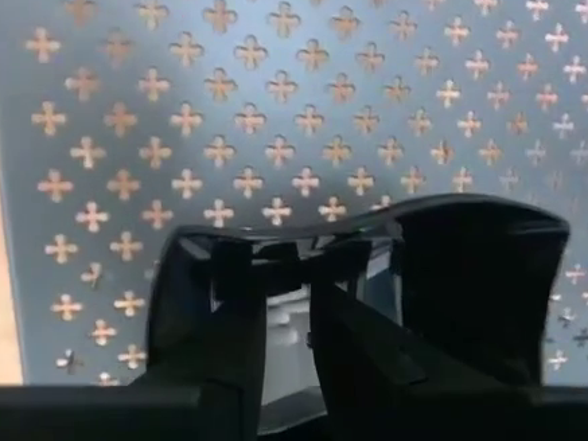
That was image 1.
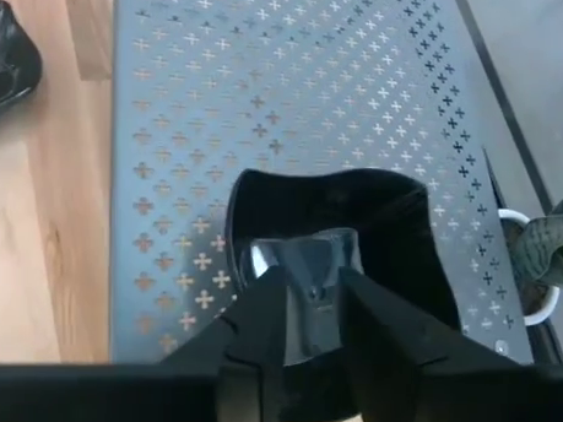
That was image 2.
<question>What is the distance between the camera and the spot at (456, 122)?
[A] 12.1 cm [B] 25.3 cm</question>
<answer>[B] 25.3 cm</answer>
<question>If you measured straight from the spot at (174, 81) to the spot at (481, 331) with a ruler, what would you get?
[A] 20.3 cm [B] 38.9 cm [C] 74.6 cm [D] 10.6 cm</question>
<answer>[A] 20.3 cm</answer>
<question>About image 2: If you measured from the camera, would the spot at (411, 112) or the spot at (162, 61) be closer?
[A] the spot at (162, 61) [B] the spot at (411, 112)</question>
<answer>[A] the spot at (162, 61)</answer>
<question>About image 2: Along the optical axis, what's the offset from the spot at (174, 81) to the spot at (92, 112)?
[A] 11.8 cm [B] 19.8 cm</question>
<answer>[A] 11.8 cm</answer>
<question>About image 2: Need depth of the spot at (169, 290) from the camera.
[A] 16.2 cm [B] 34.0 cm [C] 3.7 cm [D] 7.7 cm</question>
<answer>[A] 16.2 cm</answer>
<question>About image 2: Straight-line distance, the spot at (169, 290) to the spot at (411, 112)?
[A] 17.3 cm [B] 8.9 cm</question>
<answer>[A] 17.3 cm</answer>
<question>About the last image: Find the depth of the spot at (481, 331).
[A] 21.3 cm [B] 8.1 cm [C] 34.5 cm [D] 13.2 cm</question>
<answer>[A] 21.3 cm</answer>
